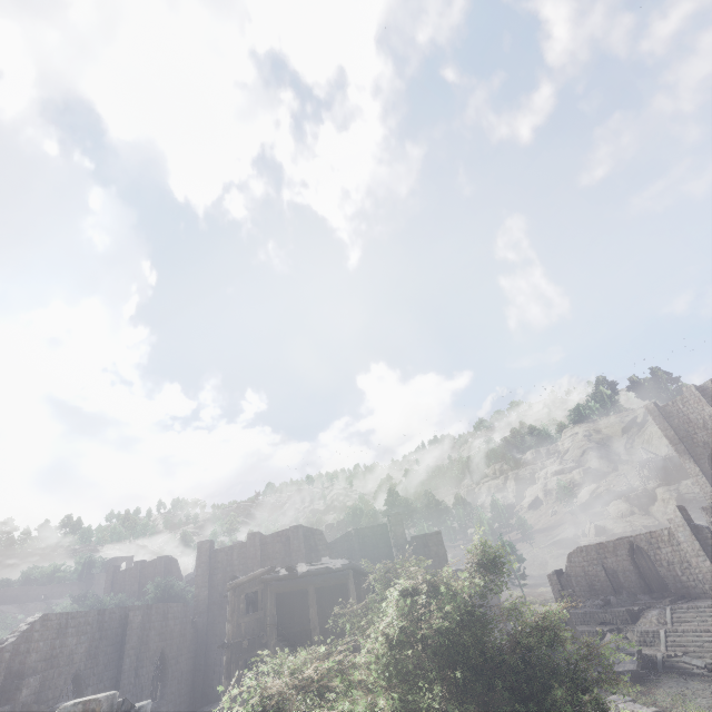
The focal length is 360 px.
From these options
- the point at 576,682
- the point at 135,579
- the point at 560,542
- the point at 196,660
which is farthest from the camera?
the point at 560,542

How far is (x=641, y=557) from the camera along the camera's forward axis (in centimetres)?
3189

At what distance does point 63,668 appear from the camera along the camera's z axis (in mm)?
19000

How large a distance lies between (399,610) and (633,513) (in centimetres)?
8172

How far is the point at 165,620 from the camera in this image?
2748 centimetres

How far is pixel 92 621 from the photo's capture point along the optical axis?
69.6 feet

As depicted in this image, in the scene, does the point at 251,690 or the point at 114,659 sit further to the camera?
the point at 114,659

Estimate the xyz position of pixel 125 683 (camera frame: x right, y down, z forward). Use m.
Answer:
(-14.43, 20.48, 22.25)

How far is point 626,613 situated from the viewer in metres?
29.0

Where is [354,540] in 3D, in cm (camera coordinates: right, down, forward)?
(-20, 2190, 4234)

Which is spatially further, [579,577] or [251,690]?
[579,577]

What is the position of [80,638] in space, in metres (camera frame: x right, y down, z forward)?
(-15.65, 16.03, 20.23)

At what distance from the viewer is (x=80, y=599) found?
6862 cm

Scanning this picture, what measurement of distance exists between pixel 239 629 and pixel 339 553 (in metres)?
25.3

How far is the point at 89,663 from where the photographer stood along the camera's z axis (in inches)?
806

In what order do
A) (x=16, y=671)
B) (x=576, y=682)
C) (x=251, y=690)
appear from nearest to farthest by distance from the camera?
(x=251, y=690) → (x=576, y=682) → (x=16, y=671)

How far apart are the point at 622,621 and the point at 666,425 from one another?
28858 mm

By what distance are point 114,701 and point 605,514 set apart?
295 ft

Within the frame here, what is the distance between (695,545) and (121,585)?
7179 centimetres

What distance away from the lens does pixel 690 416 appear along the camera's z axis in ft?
148

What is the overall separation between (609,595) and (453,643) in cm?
3814

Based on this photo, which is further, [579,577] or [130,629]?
[579,577]

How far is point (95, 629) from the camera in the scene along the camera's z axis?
2125 cm
